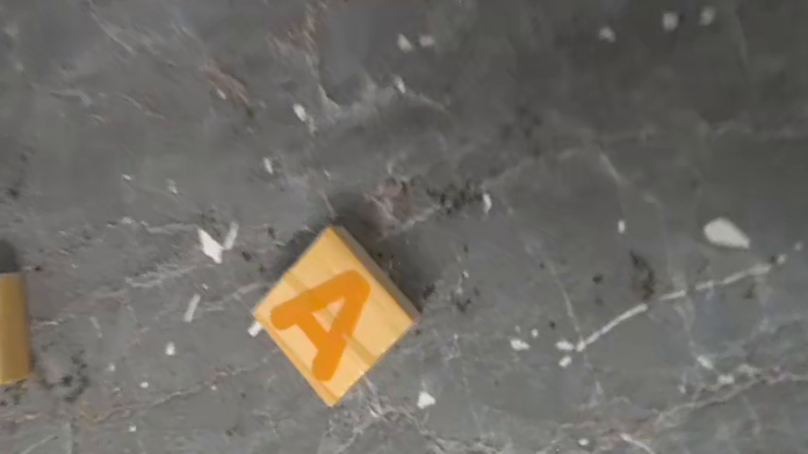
The true width of the wooden block at (334, 314) is 3.0 cm.
